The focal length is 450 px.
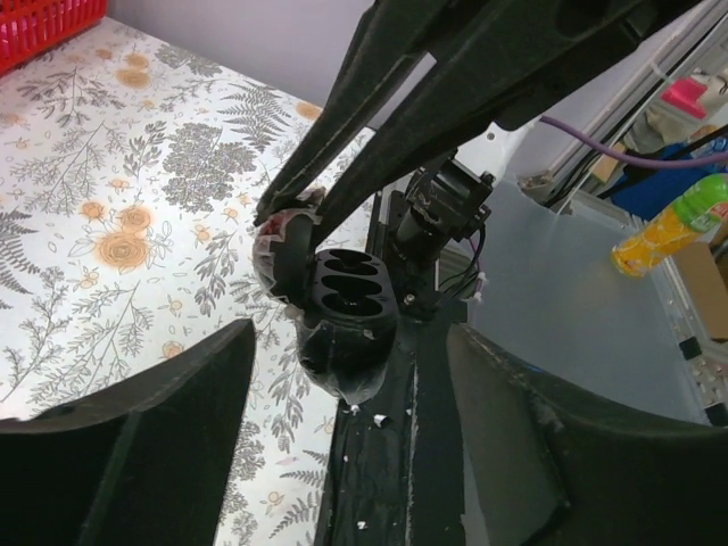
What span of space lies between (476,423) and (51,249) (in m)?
0.417

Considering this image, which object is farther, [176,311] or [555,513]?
[176,311]

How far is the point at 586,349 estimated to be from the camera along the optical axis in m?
0.586

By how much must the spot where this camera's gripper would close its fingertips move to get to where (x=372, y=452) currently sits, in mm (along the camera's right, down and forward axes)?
(17, 138, 247)

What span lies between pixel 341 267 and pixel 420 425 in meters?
0.343

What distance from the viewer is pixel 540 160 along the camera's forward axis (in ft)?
2.507

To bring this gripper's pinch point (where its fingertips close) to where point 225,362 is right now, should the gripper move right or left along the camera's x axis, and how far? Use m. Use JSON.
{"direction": "left", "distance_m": 0.031}

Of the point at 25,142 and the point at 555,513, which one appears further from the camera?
the point at 25,142

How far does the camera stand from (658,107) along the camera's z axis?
131.1 centimetres

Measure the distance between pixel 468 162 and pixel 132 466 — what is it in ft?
1.376

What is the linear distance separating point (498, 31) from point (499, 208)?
25.80 inches

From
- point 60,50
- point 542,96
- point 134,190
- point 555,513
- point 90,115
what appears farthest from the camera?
point 60,50

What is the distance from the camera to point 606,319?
2.110 ft

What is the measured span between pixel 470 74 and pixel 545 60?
0.57 inches

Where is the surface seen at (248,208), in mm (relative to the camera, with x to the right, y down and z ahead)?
(-122, -78, 509)

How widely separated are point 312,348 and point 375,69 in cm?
6.2

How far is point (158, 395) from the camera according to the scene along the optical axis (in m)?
0.083

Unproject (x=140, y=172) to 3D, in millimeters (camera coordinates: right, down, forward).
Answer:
(-234, -114, 483)

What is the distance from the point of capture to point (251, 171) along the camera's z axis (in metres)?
0.548

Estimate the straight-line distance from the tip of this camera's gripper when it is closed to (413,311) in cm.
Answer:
36.0

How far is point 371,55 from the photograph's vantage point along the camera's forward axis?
0.309 feet

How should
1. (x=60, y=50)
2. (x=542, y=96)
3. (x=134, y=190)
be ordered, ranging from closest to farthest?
(x=542, y=96)
(x=134, y=190)
(x=60, y=50)

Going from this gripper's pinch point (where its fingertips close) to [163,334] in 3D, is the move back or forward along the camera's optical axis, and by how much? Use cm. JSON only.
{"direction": "forward", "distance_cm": 23.7}

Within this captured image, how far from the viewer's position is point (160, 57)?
0.615 metres

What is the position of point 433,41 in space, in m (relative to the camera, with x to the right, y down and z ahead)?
(0.017, -0.052, 0.097)

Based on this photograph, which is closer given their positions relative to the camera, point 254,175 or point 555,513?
point 555,513

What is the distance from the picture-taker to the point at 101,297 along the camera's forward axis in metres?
0.386
